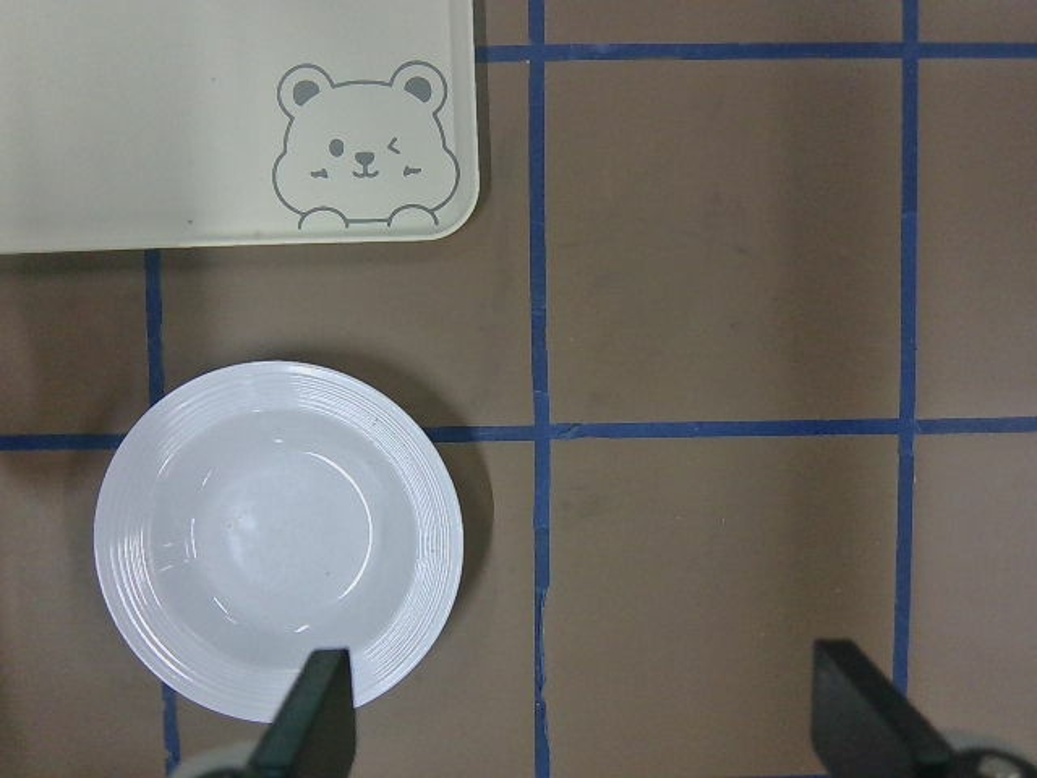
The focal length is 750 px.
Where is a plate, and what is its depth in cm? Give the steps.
Pixel: (279, 559)
Edges: (96, 571), (460, 507)
Span in pixels = √((460 − 96)² + (571 − 507)²) = 370 px
Actual span ≈ 22.6 cm
Distance = focal length × actual span ÷ span in pixels = 750 × 22.6 ÷ 370 = 45.8 cm
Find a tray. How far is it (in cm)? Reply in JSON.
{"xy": [162, 130], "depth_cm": 46.9}
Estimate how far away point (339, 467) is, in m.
0.479
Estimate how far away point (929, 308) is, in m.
0.486
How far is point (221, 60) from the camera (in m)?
0.466
